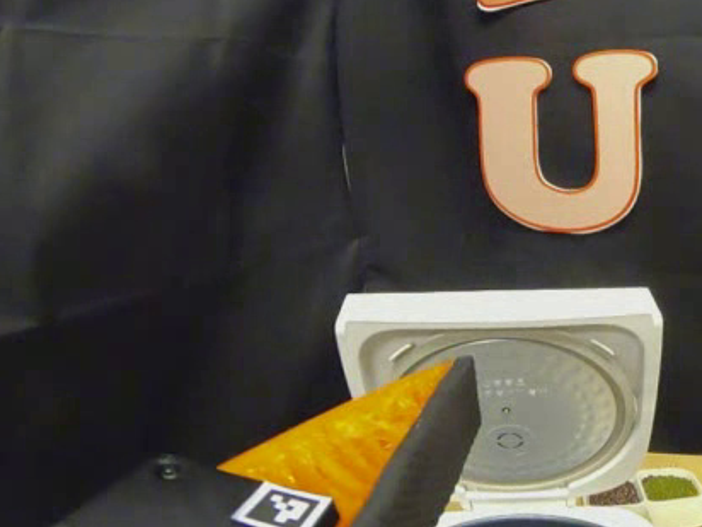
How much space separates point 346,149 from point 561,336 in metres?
0.821

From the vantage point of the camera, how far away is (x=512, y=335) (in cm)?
36.5

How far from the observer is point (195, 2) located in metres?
0.765

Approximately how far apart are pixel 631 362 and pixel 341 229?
0.800m

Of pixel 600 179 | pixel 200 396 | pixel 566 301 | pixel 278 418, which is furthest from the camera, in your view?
pixel 278 418

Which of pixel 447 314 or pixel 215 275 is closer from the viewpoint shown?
pixel 447 314

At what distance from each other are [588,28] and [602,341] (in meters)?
0.592

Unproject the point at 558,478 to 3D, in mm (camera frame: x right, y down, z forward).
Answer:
(158, 225, 434)

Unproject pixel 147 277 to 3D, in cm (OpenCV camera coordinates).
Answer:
(-30.5, 3.7, 76.8)

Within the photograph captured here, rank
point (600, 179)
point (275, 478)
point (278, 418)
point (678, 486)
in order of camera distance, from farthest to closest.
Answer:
1. point (278, 418)
2. point (600, 179)
3. point (678, 486)
4. point (275, 478)

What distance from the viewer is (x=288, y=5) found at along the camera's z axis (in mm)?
930

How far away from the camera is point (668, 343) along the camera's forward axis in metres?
0.709

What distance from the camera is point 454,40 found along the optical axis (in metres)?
0.873

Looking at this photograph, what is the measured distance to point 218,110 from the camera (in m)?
0.835

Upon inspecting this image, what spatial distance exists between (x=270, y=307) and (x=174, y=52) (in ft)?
1.609

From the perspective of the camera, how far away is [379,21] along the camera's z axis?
975 millimetres

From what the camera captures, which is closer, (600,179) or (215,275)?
(600,179)

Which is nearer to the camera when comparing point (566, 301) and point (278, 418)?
point (566, 301)

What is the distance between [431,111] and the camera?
957 mm

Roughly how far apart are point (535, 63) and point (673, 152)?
28.0 centimetres

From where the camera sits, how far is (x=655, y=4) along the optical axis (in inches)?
23.15

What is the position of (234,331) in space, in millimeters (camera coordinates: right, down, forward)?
(-205, 133, 912)

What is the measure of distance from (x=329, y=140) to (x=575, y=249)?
0.532 metres
